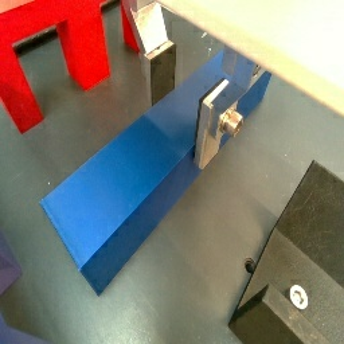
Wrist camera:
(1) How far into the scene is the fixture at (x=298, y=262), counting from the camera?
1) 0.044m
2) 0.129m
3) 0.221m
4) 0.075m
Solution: 2
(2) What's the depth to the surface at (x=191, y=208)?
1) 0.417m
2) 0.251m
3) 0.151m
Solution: 3
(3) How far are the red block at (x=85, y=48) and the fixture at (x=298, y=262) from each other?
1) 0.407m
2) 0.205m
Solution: 2
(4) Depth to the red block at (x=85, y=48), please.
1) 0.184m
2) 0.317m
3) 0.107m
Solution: 1
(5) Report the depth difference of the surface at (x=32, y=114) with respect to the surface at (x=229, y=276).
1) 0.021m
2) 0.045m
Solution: 2
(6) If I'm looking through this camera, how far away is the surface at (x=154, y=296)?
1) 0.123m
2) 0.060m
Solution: 1
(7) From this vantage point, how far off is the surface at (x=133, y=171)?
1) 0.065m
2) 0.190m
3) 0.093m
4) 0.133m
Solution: 4
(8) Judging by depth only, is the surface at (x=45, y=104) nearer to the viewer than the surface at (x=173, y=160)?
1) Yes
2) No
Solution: 2
